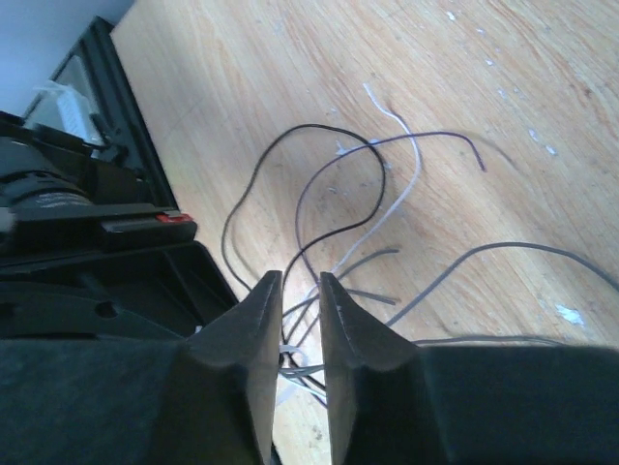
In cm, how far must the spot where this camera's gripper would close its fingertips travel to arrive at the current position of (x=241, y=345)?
6.7

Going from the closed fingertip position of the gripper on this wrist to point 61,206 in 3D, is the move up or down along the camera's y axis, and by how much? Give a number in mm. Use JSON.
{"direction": "up", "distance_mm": 31}

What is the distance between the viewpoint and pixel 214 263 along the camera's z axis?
0.675 feet

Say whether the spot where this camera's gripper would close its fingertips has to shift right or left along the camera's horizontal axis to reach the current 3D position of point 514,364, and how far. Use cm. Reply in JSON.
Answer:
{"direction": "right", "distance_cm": 2.3}

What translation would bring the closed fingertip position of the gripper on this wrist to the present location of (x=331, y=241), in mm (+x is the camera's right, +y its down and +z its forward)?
(22, -12, 172)

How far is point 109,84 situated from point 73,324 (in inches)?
18.47

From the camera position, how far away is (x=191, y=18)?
45.2 cm

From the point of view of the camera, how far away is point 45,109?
0.594 meters

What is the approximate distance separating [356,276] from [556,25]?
0.225 meters

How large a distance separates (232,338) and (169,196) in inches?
14.80

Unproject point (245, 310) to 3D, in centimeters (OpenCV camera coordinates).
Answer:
(-1.8, 2.1, 10.3)

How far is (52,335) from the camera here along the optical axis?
155 millimetres

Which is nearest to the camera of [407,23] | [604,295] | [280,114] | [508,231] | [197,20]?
[604,295]

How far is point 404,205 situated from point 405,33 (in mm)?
145

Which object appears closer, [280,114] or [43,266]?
[43,266]

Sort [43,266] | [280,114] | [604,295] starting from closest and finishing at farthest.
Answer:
[43,266], [604,295], [280,114]

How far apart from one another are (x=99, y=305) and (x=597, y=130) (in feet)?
0.970

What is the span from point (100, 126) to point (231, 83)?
0.617 feet

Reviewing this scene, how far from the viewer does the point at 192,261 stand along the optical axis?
208mm

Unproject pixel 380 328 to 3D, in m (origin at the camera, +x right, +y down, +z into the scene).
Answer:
(0.016, 0.022, 0.089)

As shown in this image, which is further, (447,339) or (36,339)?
(447,339)

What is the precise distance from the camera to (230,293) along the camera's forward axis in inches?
8.02

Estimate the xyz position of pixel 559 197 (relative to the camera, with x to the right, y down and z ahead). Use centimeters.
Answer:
(16.0, -2.4, 24.3)

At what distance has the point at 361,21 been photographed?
0.333 m

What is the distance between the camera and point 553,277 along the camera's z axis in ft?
0.785

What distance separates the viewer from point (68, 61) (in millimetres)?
577
